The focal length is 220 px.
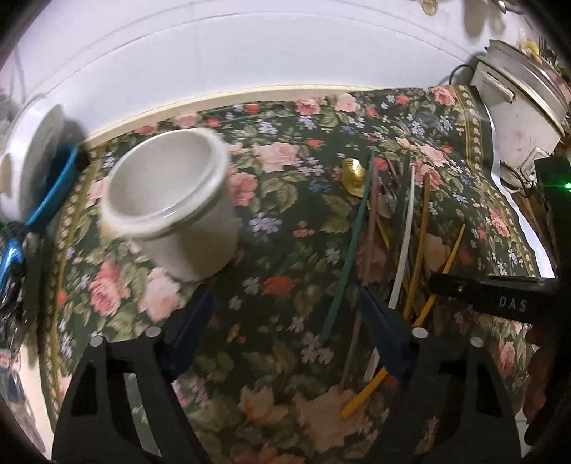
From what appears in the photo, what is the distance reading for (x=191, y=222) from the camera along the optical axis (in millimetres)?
110

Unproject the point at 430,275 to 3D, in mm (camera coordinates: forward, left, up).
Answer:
(180, -143, -44)

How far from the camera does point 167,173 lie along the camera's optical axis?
0.483 feet

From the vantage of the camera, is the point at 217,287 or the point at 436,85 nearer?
the point at 217,287

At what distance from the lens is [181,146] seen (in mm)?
140

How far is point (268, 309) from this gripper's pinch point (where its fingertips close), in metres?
0.045

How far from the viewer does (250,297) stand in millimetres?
168

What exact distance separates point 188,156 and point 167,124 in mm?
214

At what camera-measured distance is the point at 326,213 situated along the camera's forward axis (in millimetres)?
215

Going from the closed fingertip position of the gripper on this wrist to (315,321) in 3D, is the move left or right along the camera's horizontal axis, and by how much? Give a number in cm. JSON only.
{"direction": "right", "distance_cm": 2.3}

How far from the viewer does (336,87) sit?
1.010ft

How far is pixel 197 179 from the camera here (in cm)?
14.8

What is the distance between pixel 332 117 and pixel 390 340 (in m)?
0.323

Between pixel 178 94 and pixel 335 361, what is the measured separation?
0.390 metres

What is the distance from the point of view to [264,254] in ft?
0.620

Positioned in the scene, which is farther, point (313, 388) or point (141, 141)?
point (141, 141)

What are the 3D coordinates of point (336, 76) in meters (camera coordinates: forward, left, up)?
(0.298, -0.085, 0.259)

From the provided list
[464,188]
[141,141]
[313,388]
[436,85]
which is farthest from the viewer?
[436,85]

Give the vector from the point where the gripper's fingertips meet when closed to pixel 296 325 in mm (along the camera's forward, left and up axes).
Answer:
(28, -8, -38)

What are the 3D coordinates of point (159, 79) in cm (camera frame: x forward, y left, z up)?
(22.8, 18.9, 22.6)

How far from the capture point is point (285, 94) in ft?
0.986

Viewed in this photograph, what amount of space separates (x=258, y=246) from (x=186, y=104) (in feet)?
0.843

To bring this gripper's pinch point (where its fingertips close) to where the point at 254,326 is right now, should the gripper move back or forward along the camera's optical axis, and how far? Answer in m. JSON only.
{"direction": "forward", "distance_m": 0.026}

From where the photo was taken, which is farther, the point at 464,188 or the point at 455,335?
the point at 464,188

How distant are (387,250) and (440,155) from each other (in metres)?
0.248

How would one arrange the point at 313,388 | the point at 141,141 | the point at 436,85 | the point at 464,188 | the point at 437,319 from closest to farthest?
the point at 313,388, the point at 437,319, the point at 464,188, the point at 141,141, the point at 436,85

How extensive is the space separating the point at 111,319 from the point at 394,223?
0.301m
